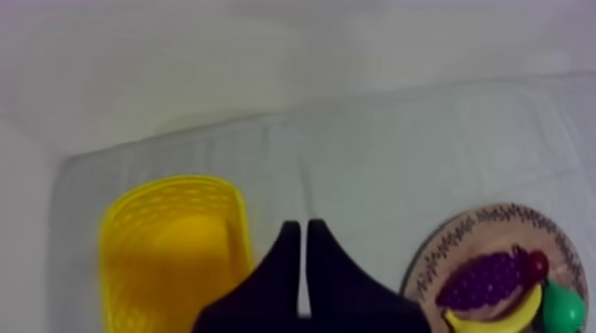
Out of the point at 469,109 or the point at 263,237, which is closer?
the point at 263,237

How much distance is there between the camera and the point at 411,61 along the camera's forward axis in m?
0.496

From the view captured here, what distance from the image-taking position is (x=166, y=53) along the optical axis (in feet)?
1.361

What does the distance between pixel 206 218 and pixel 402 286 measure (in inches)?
11.56

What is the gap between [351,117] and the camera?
1.797 feet

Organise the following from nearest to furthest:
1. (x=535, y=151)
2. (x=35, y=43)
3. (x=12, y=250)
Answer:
(x=35, y=43), (x=12, y=250), (x=535, y=151)

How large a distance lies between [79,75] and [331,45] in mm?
365

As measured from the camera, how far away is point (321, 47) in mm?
451

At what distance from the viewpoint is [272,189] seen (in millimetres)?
509

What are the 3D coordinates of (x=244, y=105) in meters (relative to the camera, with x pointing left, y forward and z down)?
(0.085, 0.536, -0.100)

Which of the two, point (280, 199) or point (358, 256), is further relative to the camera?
point (280, 199)

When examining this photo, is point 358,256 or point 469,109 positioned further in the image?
point 469,109

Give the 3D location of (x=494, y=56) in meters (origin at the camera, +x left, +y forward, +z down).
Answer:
(-0.341, 0.500, -0.195)

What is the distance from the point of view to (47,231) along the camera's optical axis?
1.624ft

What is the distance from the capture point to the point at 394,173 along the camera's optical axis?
0.504 m

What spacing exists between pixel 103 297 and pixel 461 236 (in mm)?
480

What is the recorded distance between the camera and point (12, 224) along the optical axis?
0.416 metres

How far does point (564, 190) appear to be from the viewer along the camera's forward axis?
1.518ft

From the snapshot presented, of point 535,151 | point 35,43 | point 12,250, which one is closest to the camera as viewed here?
point 35,43

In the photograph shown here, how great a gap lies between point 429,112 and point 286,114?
24.0 cm

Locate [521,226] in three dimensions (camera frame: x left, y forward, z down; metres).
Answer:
(-0.341, 0.438, 0.088)

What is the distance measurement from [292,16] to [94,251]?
0.469 m

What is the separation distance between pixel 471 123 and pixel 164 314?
22.34 inches
